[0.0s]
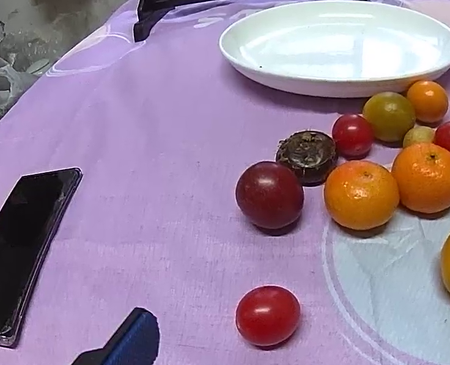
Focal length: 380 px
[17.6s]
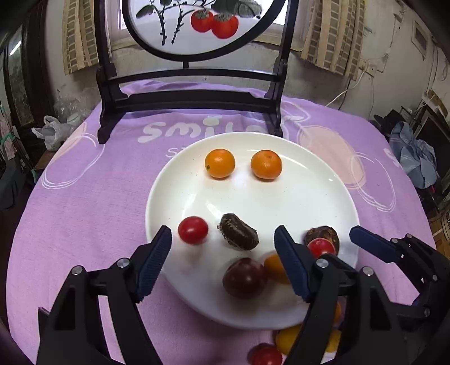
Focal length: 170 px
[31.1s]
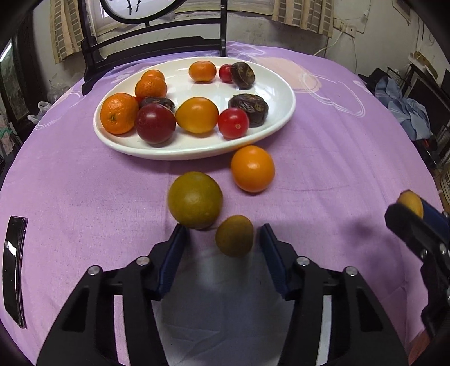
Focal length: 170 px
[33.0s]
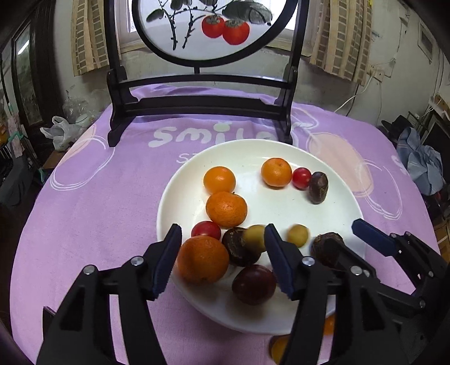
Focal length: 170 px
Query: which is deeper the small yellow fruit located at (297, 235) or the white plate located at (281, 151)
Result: the white plate
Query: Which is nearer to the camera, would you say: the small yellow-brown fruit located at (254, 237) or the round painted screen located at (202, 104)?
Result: the small yellow-brown fruit
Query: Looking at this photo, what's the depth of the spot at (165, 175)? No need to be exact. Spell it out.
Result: two hundred forty millimetres
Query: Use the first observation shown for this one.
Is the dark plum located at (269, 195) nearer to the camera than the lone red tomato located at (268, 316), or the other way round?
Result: the lone red tomato
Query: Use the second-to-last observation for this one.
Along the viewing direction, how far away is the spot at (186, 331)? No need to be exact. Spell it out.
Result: eighty-three millimetres
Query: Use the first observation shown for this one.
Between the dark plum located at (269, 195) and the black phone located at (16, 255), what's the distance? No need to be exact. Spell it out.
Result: one hundred eighty-eight millimetres
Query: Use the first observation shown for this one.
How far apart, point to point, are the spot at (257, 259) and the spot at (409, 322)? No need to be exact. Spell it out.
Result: ninety millimetres
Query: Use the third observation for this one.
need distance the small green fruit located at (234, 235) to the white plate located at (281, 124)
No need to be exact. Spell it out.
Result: one hundred one millimetres
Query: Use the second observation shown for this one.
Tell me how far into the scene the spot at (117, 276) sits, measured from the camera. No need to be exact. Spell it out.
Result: fifty-nine millimetres
